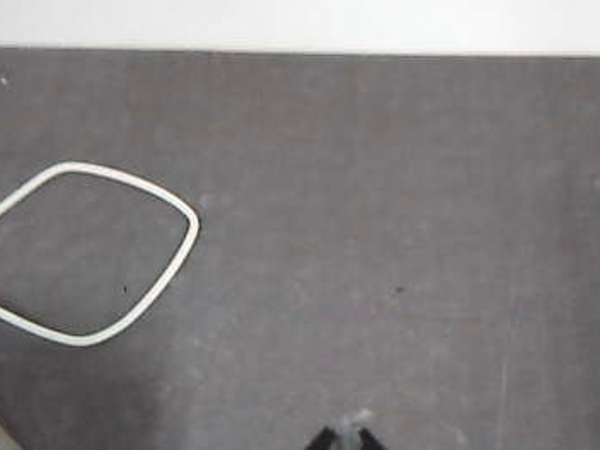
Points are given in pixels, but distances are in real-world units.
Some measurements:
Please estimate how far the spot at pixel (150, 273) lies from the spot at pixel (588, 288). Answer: 14.4 inches.
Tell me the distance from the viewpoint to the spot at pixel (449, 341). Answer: 23.8 inches.
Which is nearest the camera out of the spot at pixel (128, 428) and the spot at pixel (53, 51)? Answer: The spot at pixel (128, 428).
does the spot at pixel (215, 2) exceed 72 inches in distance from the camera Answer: No.
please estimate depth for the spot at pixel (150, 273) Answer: 25.5 inches.
